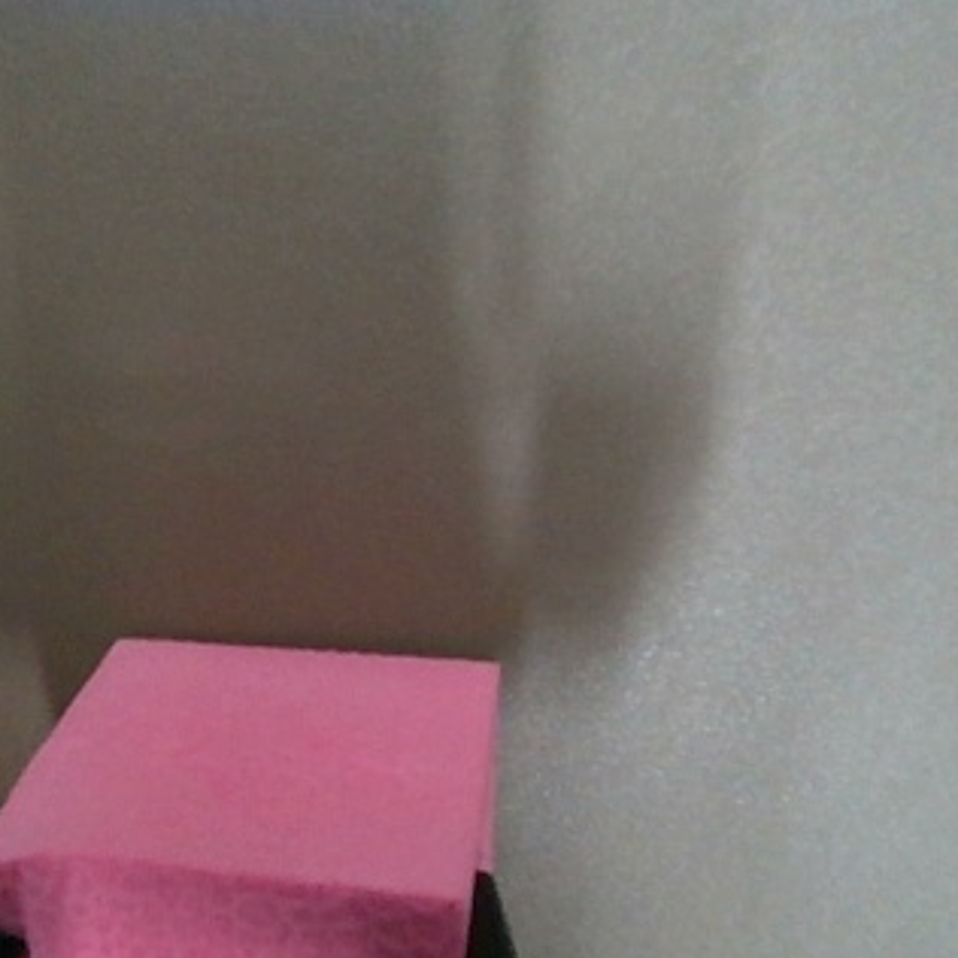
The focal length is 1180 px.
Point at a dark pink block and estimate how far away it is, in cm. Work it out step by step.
Location: (234, 859)
Edges: (29, 938), (462, 954)
Size in the image = sqrt((462 - 29)^2 + (954 - 938)^2) = 433 px
Actual size ≈ 4.9 cm
Distance from the camera = focal length * actual size / size in the image = 1180 * 4.9 / 433 = 13.4 cm
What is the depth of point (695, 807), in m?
0.181
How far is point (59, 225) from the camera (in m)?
0.166
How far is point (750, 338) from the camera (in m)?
0.158
